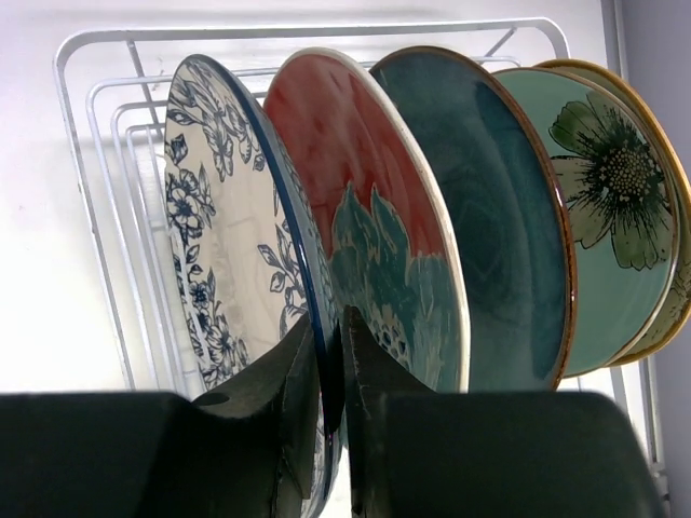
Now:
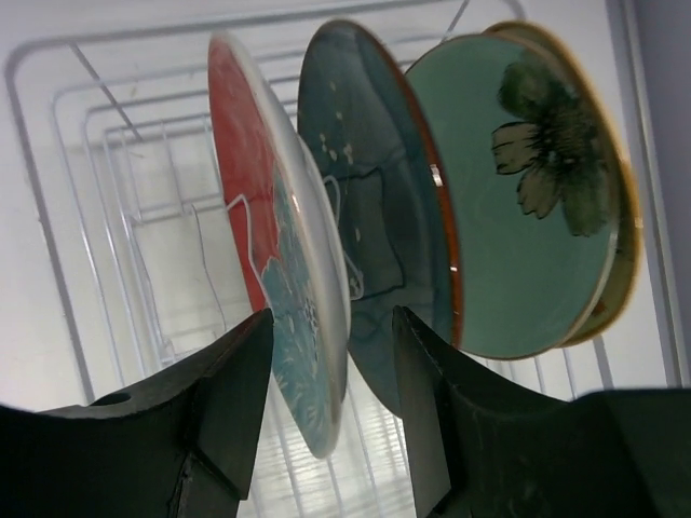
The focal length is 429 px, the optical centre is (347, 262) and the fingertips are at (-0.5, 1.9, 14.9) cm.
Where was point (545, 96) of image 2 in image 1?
[607, 136]
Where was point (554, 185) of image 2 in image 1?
[604, 218]
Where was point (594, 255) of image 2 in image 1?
[647, 289]
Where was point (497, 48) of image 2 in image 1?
[559, 85]
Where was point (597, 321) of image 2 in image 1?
[643, 346]
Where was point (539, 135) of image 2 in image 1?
[593, 171]
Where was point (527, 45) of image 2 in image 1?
[594, 87]
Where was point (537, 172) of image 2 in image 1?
[586, 204]
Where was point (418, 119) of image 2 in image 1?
[545, 163]
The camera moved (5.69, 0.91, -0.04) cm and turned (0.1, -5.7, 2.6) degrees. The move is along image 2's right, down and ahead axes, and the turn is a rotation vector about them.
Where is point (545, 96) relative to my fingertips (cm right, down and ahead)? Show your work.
In image 1: (607, 136)
Lens distortion: small
Without the rotation = (607, 136) rotated by (-0.1, 5.7, -2.6) degrees = (663, 115)
Parallax in x = 663 - 545 = 118 px
Pixels from centre = 663 - 347 = 316 px
Depth = (focal length * move right - pixels from centre * move ahead) / parallax = (429 * 5.69 - 316 * (-0.04)) / 118 = (2441.01 - (-12.64)) / 118 = 2453.65 / 118 = 20.8 cm
Right of the camera = (x - centre x) * depth / focal length = (545 - 347) * 20.8 / 429 = 9.6 cm
Down from the camera = (y - centre y) * depth / focal length = (96 - 262) * 20.8 / 429 = -8.0 cm
From the fingertips = (right, down, depth) - fingertips = (9.6, -8.0, 20.8) - (-0.5, 1.9, 14.9) = (10.1, -9.9, 5.9) cm
Between the fingers? no
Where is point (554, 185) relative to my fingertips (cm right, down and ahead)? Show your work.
In image 1: (604, 218)
Lens distortion: small
Without the rotation = (604, 218) rotated by (-0.1, 5.7, -2.6) degrees = (663, 202)
Parallax in x = 663 - 554 = 109 px
Pixels from centre = 663 - 347 = 316 px
Depth = (focal length * move right - pixels from centre * move ahead) / parallax = (429 * 5.69 - 316 * (-0.04)) / 109 = (2441.01 - (-12.64)) / 109 = 2453.65 / 109 = 22.5 cm
Right of the camera: about 11.0 cm
Down from the camera: about -4.1 cm
From the fingertips = (right, down, depth) - fingertips = (11.0, -4.1, 22.5) - (-0.5, 1.9, 14.9) = (11.5, -6.0, 7.6) cm
Between the fingers? no
